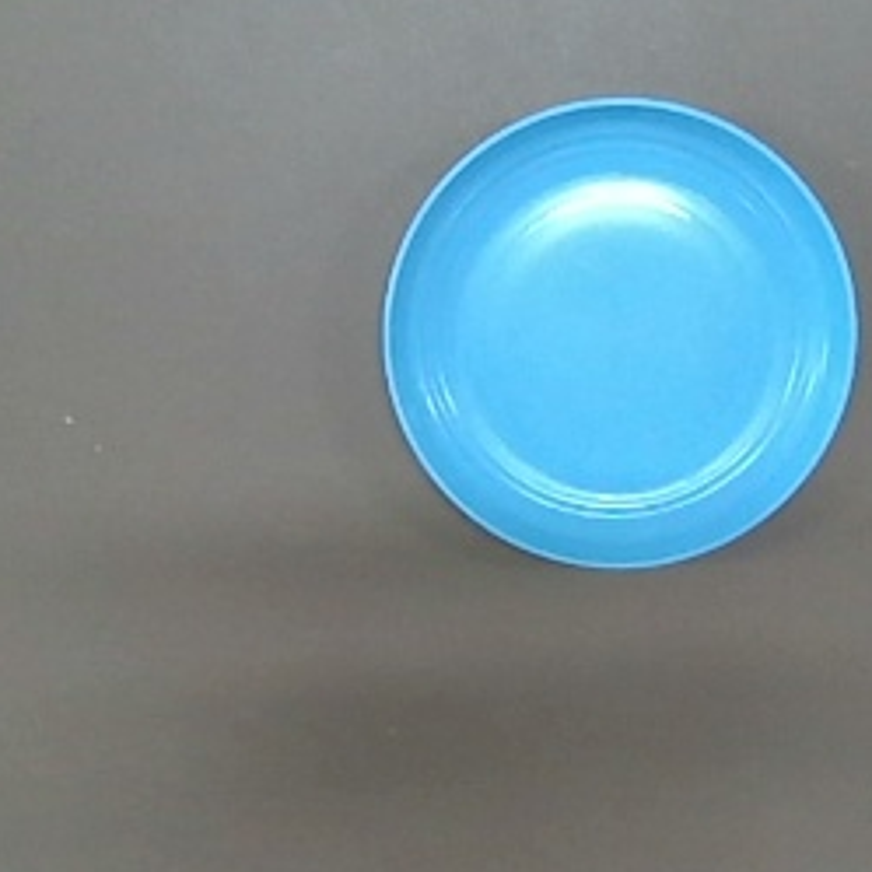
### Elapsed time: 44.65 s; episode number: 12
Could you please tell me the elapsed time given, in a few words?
44.65 s

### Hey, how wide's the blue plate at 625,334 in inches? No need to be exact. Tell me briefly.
The blue plate at 625,334 has a width of 8 in.

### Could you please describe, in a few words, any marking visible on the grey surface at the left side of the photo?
A couple of tiny pale specks

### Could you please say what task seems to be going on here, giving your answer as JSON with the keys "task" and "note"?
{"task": "unclear", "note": "A plate rests on a grey surface and no action is visible"}

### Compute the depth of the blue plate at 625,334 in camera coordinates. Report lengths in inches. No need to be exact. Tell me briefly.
The blue plate at 625,334 has a depth from the camera of 23 in.

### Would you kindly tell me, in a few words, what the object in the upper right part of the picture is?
A round blue plate

